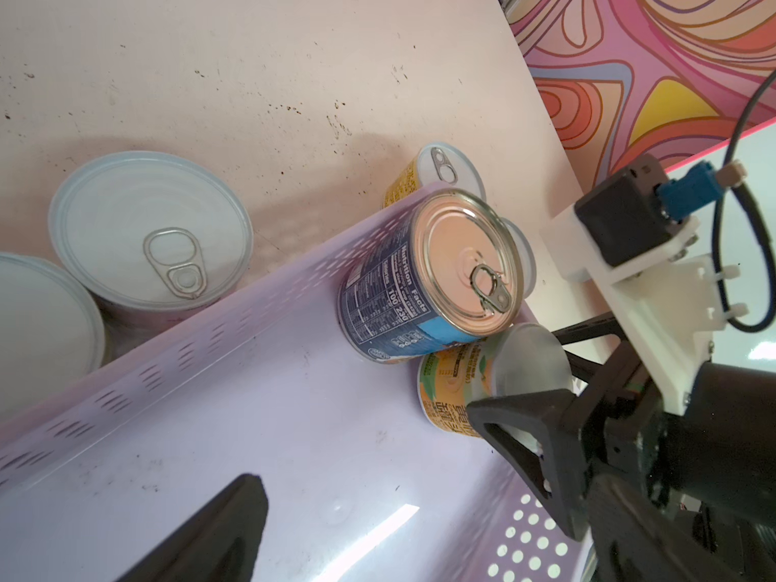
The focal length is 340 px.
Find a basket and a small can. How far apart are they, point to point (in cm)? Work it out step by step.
Basket: at (252, 424), depth: about 21.0 cm
Small can: at (456, 389), depth: about 23.1 cm
Gap in the image plane: about 12.8 cm
Depth gap = 23.1 - 21.0 = 2.1 cm
Total distance = sqrt(gap in the image plane^2 + depth gap^2) = sqrt(12.8^2 + 2.1^2) = 13.0 cm
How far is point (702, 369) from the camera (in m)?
0.161
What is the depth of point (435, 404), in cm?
25.0
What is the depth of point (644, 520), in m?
0.077
